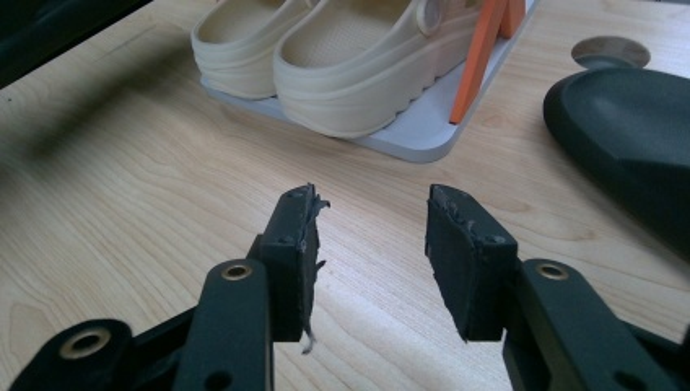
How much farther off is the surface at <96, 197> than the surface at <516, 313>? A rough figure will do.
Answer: 0.20 m.
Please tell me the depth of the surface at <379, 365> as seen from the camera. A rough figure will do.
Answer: 0.17 m.
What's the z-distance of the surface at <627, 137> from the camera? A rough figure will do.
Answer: 0.19 m.
